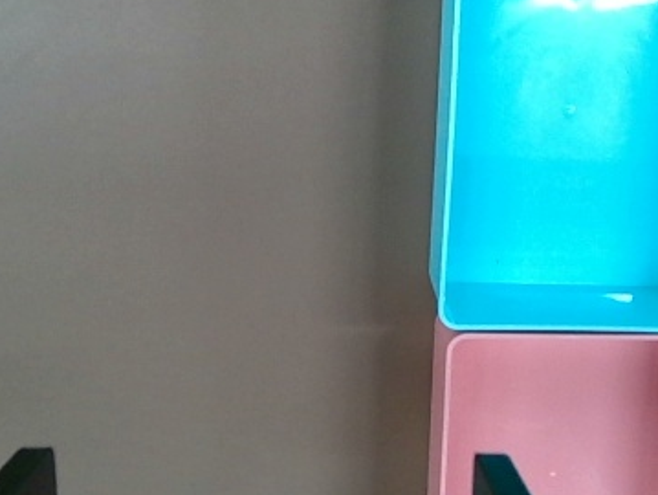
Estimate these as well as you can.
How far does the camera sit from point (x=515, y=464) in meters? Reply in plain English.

The camera is separated from point (x=515, y=464) by 0.651 metres.

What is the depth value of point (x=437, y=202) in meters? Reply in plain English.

The camera sees point (x=437, y=202) at a depth of 0.561 metres.

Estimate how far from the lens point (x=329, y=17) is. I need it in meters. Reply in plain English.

Along the camera's viewing axis, point (x=329, y=17) is 0.571 metres out.

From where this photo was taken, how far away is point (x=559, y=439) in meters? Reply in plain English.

The picture puts point (x=559, y=439) at a depth of 0.647 metres.

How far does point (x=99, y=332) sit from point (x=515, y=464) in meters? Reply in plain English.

The segment joining point (x=515, y=464) and point (x=99, y=332) has a length of 0.388 metres.

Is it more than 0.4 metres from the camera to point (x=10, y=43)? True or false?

True

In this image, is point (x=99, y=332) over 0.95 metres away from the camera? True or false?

False

